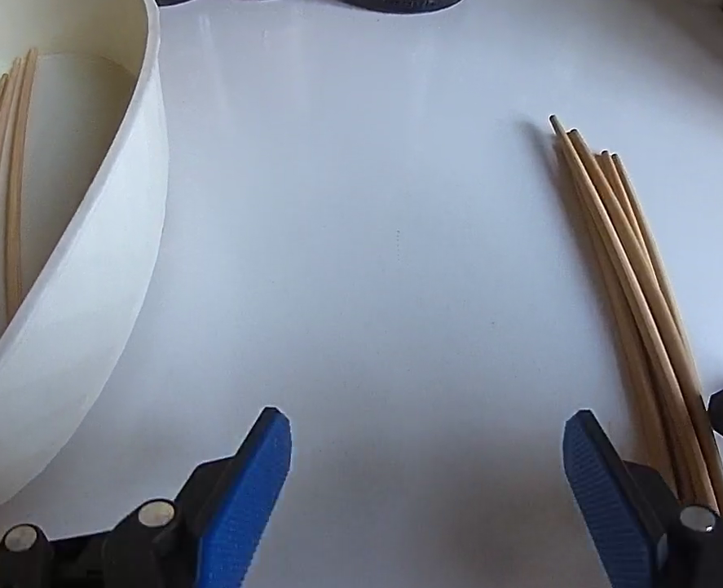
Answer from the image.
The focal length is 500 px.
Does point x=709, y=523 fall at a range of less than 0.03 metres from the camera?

no

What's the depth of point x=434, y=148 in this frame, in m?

about 0.232 metres

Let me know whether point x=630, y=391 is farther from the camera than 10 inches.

no

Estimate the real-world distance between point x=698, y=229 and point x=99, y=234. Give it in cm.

about 26.4 centimetres

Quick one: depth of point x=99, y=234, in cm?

about 12.4 centimetres

